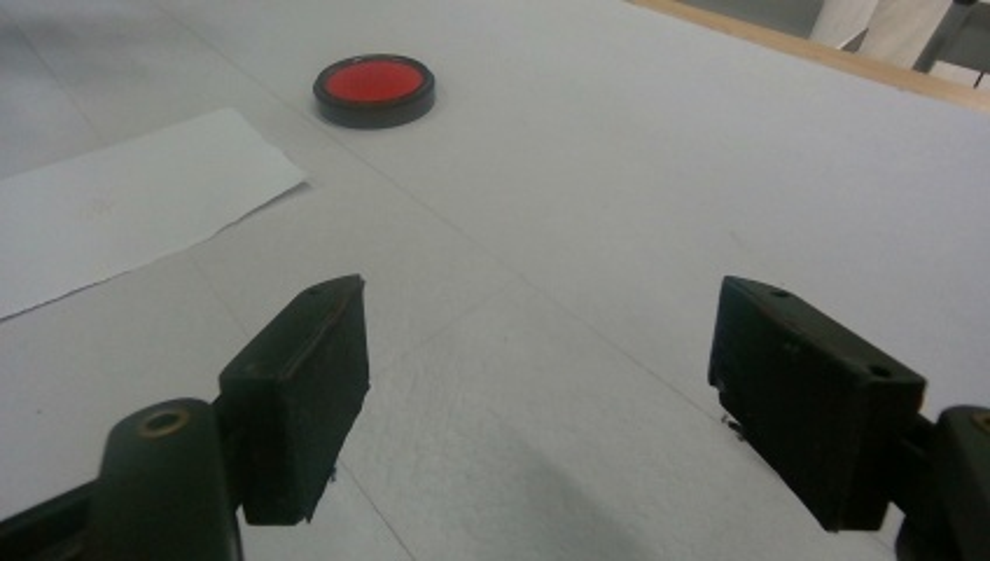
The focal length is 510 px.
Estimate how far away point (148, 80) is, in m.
0.32
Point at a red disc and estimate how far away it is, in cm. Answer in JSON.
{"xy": [372, 80], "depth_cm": 29.4}
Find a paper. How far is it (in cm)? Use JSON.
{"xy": [110, 209], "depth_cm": 22.7}
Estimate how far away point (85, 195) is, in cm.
23.4
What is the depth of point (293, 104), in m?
0.30
